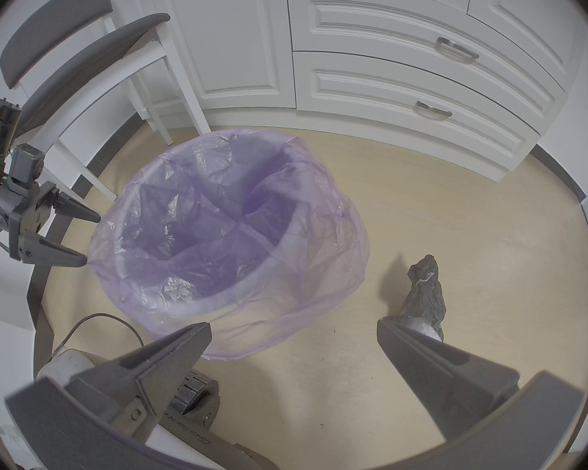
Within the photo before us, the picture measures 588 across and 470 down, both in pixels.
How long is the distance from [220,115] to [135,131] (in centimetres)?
68.5

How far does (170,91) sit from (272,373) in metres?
0.949

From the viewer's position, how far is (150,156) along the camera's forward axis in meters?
0.608

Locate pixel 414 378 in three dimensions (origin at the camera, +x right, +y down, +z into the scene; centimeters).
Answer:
(5.1, 6.0, 5.5)

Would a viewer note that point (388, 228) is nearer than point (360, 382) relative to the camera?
No

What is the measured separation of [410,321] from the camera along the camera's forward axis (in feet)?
0.779

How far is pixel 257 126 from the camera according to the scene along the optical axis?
0.605 m

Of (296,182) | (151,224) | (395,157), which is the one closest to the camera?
(296,182)

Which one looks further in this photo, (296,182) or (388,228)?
(388,228)

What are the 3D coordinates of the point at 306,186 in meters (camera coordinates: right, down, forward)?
(0.011, -0.043, 0.154)

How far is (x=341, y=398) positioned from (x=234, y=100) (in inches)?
33.35

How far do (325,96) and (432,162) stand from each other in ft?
1.327

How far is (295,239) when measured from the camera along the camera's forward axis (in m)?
0.136

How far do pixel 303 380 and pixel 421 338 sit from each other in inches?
12.11

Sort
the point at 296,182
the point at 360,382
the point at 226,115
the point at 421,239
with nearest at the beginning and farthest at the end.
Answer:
the point at 296,182 → the point at 360,382 → the point at 421,239 → the point at 226,115

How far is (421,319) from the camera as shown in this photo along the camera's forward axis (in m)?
0.219

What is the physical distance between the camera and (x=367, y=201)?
435mm

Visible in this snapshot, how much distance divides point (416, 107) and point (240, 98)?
21.32 inches

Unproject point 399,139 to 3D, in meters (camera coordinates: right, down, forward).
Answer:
(0.341, -0.307, 0.494)

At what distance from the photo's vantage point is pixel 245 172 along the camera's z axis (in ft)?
0.701

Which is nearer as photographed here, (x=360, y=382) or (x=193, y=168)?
(x=193, y=168)

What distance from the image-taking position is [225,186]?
231 mm

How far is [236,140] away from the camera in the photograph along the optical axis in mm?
204
